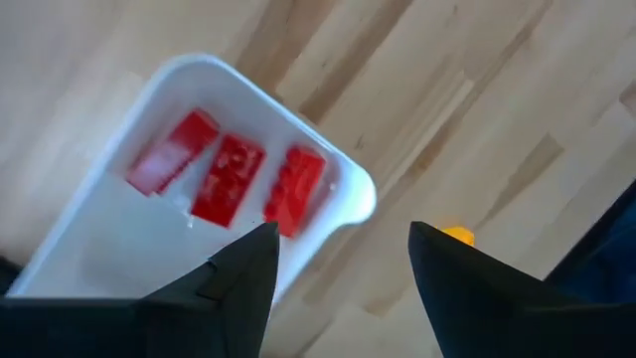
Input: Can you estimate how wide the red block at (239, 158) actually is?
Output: My estimate is 1.2 in.
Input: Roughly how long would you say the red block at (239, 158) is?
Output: That's around 2.6 in.
